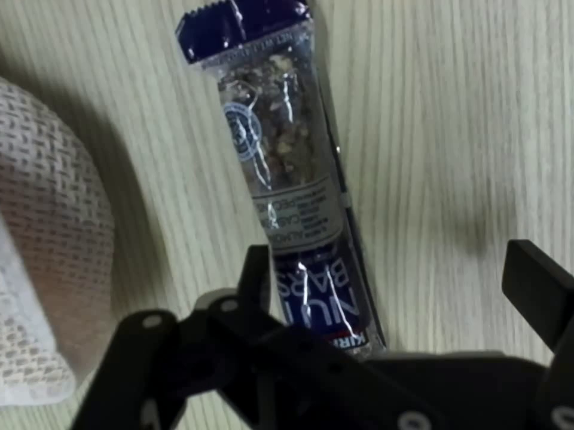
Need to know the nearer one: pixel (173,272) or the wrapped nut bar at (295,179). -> The wrapped nut bar at (295,179)
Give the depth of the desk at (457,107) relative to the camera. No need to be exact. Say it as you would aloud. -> Seventeen centimetres
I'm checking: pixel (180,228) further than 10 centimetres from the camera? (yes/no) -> Yes
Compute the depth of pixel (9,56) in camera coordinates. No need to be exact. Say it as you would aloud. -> Eighteen centimetres
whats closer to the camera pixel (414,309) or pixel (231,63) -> Pixel (231,63)
